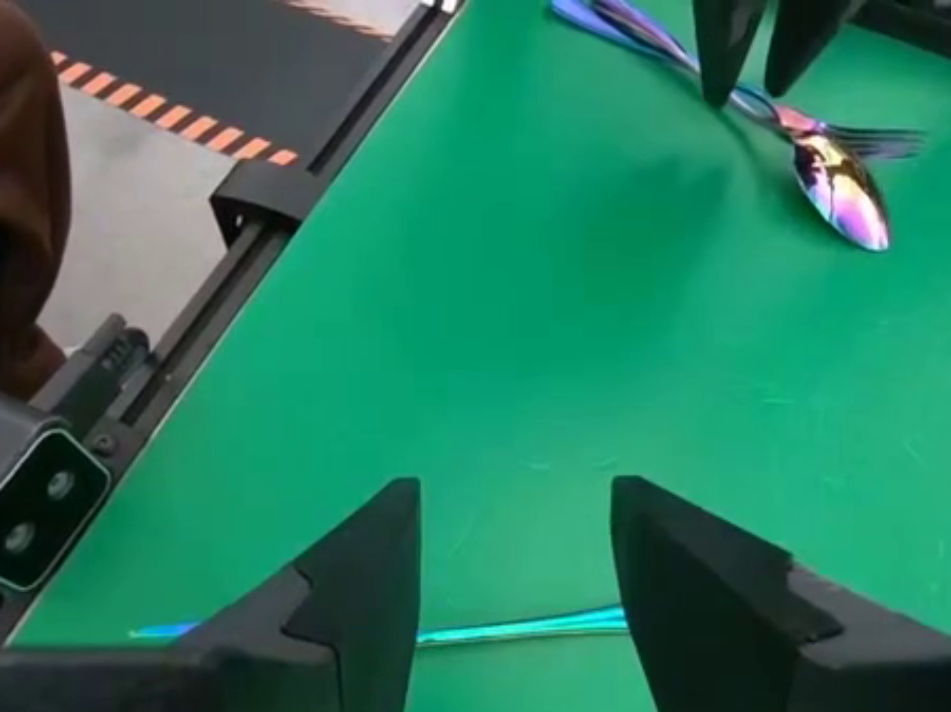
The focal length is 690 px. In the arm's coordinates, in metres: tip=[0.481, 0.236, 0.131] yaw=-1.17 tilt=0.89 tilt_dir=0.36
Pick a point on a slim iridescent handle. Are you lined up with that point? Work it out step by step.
Slim iridescent handle: pixel (493, 632)
Spot straight below the gripper: (464, 639)
Error right in the image ≈ 0.010 m
Error up in the image ≈ 0.002 m
Image right, in the arm's axes = (cos(yaw), sin(yaw)) = (cos(-1.17), sin(-1.17)) = (0.390, -0.921)
Image up, in the arm's axes = (-sin(yaw), cos(yaw)) = (0.921, 0.390)
Move = error right · image right + error up · image up = 0.010 · (0.390, -0.921) + 0.002 · (0.921, 0.390) = (0.006, -0.008) m
Goal = tip + move = (0.481, 0.236) + (0.006, -0.008) = (0.487, 0.228) m
Distance to move = √(0.006² + (-0.008)²) = 0.010 m
Lined up (within 0.02 m)? 0.010 < 0.02, so yes
